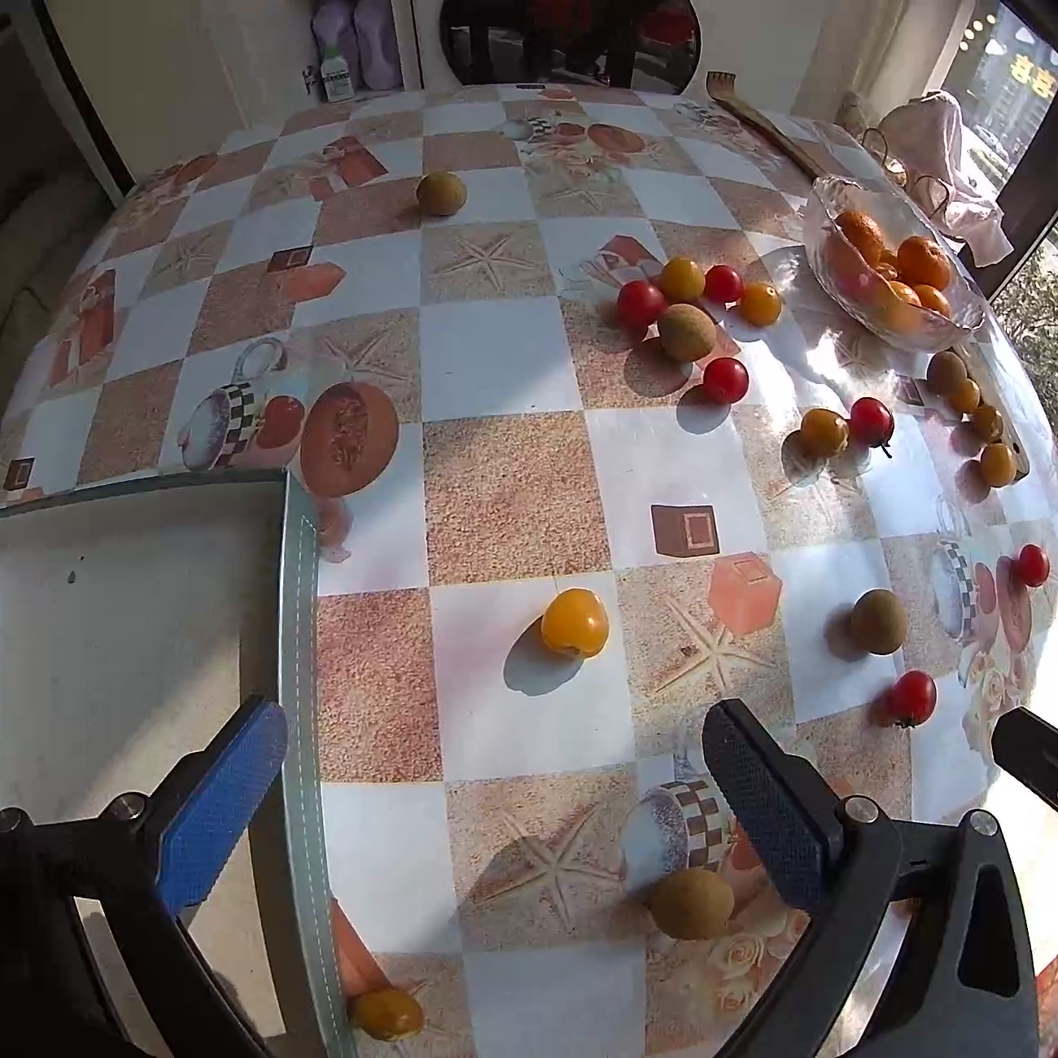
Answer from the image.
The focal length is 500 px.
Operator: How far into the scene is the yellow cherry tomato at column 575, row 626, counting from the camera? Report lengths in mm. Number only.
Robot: 151
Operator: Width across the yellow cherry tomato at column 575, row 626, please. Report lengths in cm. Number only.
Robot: 2.1
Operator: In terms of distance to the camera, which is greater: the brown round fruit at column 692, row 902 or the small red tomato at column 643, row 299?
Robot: small red tomato
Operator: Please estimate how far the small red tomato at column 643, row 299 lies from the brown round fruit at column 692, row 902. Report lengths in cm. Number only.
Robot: 22.7
